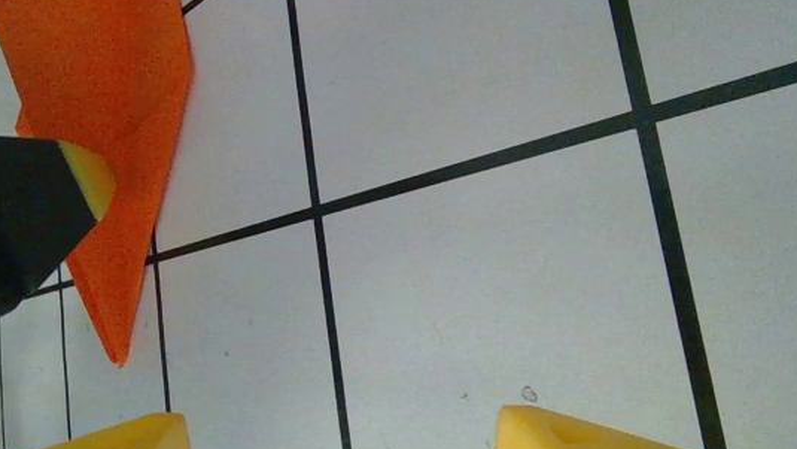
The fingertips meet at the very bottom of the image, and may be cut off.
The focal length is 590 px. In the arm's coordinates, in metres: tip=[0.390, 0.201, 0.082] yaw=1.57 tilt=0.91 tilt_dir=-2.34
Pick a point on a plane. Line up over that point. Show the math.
Plane: at (88, 24)
Where the gripper would land: (531, 386)
Gap right in the image ≈ -0.184 m
Gap up in the image ≈ 0.146 m
Image right, in the arm's axes = (cos(yaw), sin(yaw)) = (cos(1.57), sin(1.57)) = (0.001, 1.000)
Image up, in the arm's axes = (-sin(yaw), cos(yaw)) = (-1.000, 0.001)
Move = gap right * image right + gap up * image up = -0.184 * (0.001, 1.000) + 0.146 * (-1.000, 0.001) = (-0.146, -0.184) m
New position = tip + move = (0.390, 0.201) + (-0.146, -0.184) = (0.244, 0.017) m
Distance to move = sqrt((-0.146)^2 + (-0.184)^2) = 0.235 m
Lined up before the move (within 0.02 m)? 0.235 >= 0.02, so no
